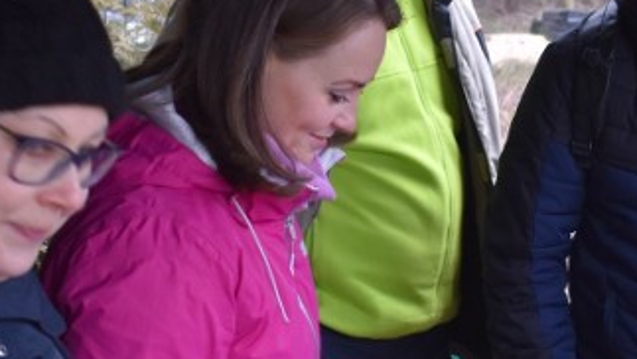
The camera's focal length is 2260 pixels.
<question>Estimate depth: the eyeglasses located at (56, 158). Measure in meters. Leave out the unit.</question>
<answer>2.11</answer>
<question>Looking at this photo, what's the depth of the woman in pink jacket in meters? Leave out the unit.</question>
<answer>2.43</answer>
